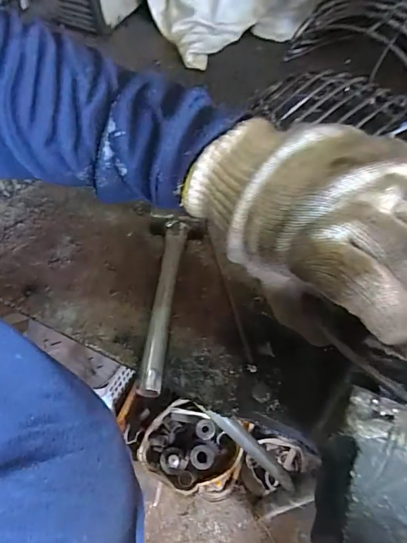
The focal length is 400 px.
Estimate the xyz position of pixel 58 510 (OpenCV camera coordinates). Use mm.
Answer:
(-88, 145, 222)

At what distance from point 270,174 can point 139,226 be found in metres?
0.328

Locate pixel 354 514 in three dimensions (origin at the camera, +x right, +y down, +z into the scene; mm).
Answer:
(71, 117, 191)

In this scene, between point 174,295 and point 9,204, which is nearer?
point 174,295

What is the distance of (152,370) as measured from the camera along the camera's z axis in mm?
382

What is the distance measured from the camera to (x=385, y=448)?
0.604ft

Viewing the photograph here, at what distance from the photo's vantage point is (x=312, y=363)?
1.275ft

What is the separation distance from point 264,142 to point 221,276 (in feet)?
0.842

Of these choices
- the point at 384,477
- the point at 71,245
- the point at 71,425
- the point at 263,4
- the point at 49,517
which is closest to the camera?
the point at 384,477

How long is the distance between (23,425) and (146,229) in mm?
334

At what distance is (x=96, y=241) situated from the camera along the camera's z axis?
515 mm

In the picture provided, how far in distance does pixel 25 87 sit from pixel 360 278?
226mm

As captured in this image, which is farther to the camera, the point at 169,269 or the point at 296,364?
the point at 169,269

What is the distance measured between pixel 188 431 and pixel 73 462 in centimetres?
86.5

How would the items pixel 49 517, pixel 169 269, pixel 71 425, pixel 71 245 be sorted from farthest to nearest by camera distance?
pixel 71 245 → pixel 169 269 → pixel 71 425 → pixel 49 517

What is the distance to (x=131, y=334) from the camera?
1.421ft

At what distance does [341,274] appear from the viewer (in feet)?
0.628

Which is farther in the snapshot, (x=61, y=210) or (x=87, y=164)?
(x=61, y=210)

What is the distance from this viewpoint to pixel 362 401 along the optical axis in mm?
194

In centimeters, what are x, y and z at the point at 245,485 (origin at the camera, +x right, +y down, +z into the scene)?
(11.4, 61.1, 110.1)

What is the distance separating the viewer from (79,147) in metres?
0.262

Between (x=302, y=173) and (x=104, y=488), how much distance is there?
240 mm

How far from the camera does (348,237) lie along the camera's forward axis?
7.87 inches
